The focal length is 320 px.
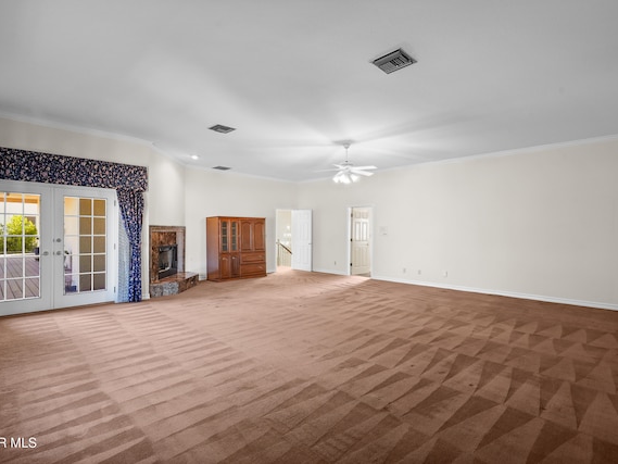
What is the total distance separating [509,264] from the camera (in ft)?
21.2

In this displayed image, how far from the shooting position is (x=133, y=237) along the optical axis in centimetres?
576

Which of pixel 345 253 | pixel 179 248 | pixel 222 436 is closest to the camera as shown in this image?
pixel 222 436

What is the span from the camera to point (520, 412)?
2364mm

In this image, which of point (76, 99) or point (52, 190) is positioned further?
point (52, 190)

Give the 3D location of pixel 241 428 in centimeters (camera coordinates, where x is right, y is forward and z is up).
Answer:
(-45, 213, -131)

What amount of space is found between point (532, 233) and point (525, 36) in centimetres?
459

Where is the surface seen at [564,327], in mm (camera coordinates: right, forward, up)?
(3544, 4432, -1327)

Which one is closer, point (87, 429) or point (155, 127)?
point (87, 429)

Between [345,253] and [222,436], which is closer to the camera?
[222,436]

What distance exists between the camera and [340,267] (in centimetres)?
956

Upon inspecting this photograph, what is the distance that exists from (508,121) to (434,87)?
1897 millimetres

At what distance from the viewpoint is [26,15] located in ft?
8.23

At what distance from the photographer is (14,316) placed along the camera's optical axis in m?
4.72

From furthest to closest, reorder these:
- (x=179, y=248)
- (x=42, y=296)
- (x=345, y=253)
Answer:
(x=345, y=253), (x=179, y=248), (x=42, y=296)

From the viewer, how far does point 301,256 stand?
1052cm

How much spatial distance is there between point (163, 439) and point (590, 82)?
5232 millimetres

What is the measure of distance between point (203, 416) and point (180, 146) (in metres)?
5.35

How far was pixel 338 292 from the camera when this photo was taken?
6817mm

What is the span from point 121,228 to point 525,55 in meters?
6.28

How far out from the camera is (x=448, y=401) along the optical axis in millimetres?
2496

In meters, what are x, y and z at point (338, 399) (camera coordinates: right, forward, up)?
(0.23, 2.51, -1.32)

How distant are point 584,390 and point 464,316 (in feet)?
7.35
